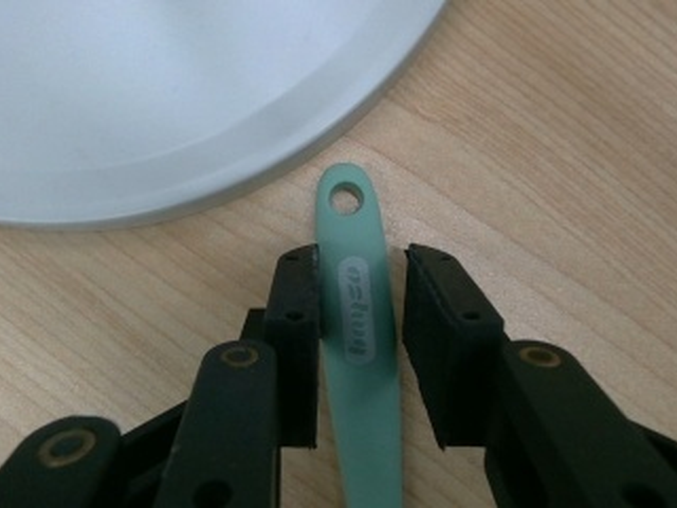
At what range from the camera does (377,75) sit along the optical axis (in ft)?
0.344

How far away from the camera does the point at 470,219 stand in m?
0.116

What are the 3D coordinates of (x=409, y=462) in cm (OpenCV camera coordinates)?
(1.7, 5.1, 11.3)

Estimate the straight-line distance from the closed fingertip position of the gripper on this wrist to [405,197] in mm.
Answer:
23

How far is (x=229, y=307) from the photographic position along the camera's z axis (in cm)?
11.4

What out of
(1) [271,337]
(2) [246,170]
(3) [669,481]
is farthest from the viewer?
(2) [246,170]

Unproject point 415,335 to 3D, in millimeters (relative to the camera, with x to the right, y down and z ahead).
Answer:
(15, 16, 88)

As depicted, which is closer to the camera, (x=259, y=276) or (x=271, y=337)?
(x=271, y=337)

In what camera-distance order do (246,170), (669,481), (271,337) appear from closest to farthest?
(669,481), (271,337), (246,170)

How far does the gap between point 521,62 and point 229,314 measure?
0.097 meters

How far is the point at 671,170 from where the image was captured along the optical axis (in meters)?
0.117

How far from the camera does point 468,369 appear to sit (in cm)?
7.3

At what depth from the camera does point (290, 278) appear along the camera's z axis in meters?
0.082

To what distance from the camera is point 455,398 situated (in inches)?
2.94

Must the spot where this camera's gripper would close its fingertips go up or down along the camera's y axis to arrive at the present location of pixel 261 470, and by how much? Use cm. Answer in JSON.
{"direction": "down", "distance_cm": 1.7}

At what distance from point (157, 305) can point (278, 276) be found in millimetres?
47

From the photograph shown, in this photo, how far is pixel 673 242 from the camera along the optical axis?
11.7cm

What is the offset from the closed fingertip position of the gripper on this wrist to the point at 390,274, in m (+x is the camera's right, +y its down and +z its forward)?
(0.006, -0.002, -0.011)

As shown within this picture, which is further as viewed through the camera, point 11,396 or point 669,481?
point 11,396

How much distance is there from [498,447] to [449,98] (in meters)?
0.083

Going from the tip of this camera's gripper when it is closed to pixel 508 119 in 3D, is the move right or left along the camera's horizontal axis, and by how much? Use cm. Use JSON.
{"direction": "right", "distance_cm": 3.7}

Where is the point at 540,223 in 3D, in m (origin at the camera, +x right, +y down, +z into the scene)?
(0.050, -0.008, 0.116)

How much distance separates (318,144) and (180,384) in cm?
6.8

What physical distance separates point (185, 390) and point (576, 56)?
0.425 ft

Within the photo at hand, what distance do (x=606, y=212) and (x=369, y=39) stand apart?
72 millimetres

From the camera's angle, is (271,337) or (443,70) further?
(443,70)

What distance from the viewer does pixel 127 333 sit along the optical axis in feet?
0.371
